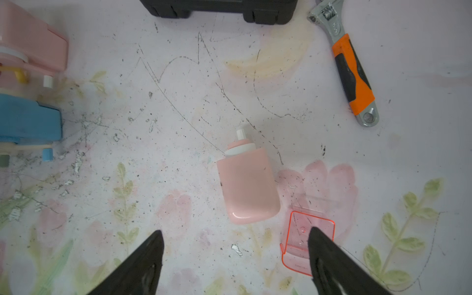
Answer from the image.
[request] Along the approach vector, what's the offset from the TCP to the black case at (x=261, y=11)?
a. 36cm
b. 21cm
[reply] b. 21cm
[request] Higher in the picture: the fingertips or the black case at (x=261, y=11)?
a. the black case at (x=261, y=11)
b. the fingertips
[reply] a. the black case at (x=261, y=11)
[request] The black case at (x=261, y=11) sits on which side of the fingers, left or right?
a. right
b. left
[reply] a. right
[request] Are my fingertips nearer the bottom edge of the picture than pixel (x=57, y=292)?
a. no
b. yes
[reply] a. no
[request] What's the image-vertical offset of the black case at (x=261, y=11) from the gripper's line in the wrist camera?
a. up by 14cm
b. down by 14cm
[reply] a. up by 14cm
